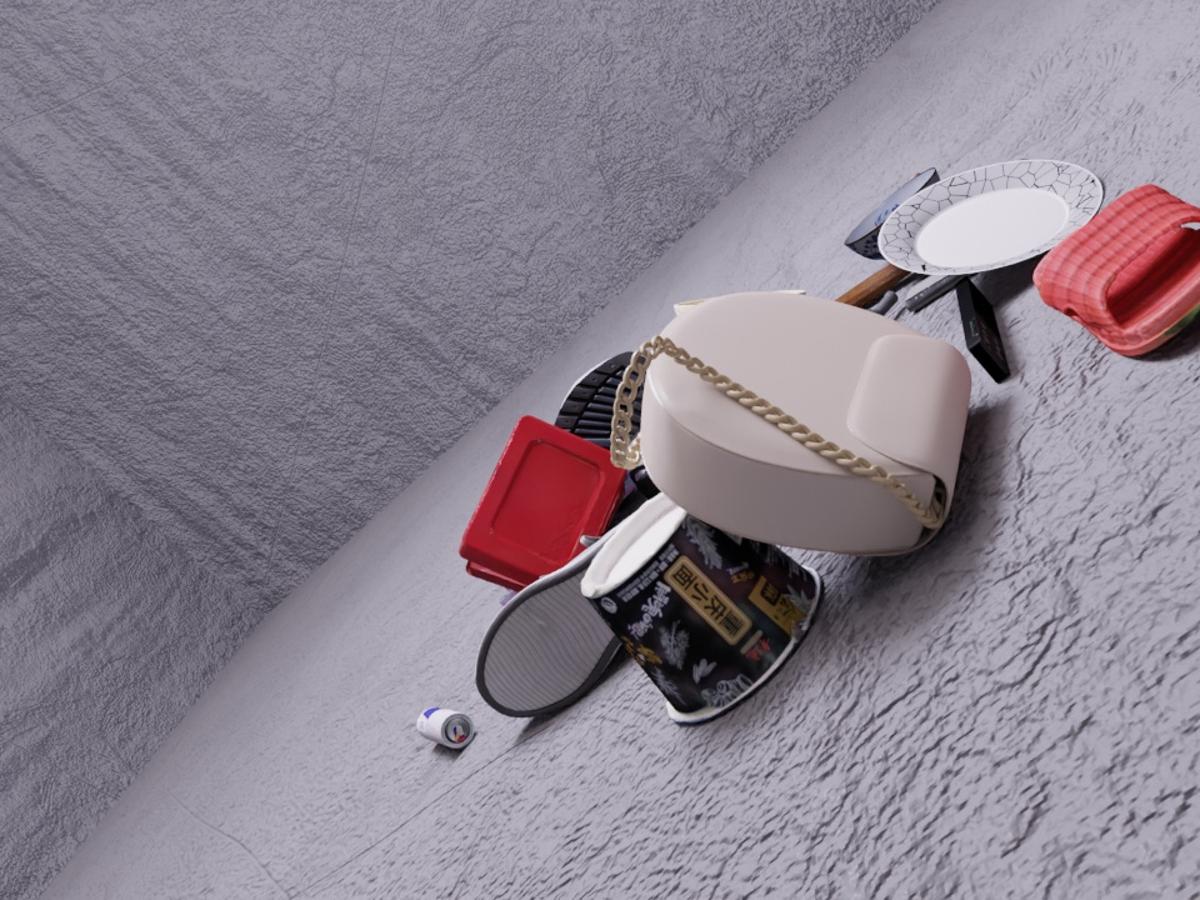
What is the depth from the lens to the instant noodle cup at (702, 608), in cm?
76.7
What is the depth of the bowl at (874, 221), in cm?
111.8
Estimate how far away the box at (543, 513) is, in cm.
114.9
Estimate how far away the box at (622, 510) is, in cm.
133.4
